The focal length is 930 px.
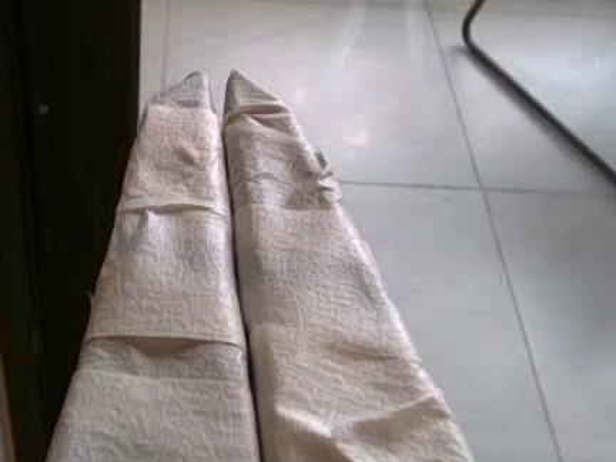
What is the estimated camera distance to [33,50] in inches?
25.45

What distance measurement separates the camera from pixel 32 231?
0.742 metres

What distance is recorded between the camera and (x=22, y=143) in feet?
2.163

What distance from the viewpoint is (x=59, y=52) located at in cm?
65.2

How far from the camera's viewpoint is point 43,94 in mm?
677

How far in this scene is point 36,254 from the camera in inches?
30.90
